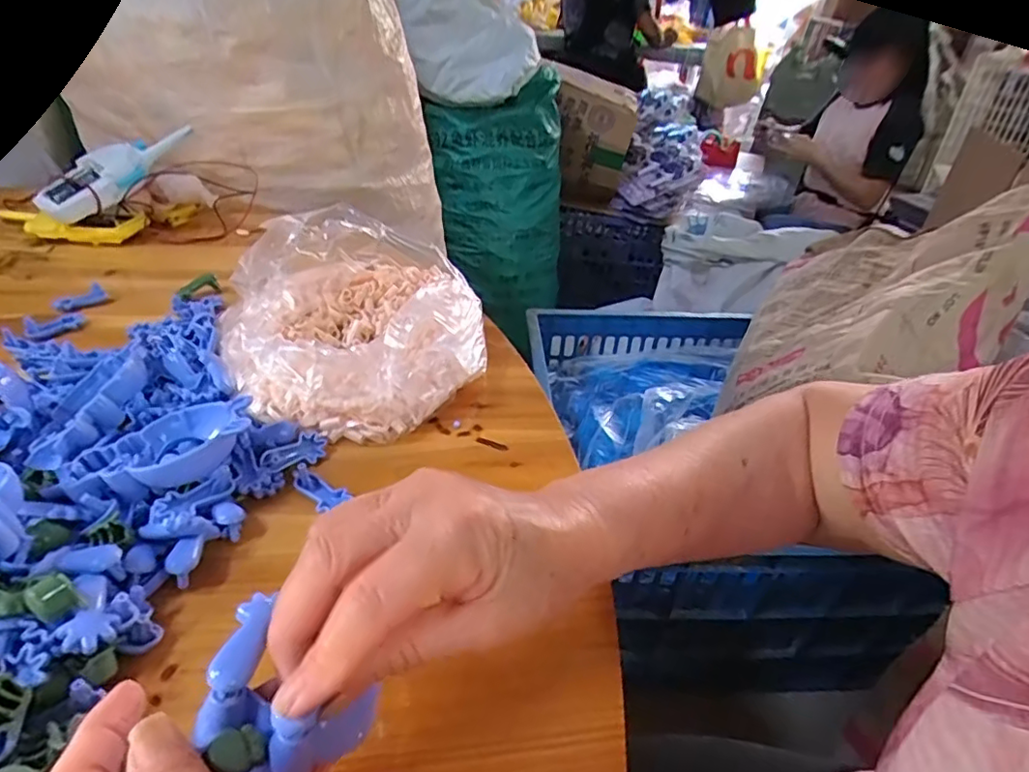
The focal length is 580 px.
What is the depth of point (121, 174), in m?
0.597
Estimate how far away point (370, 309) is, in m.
0.404
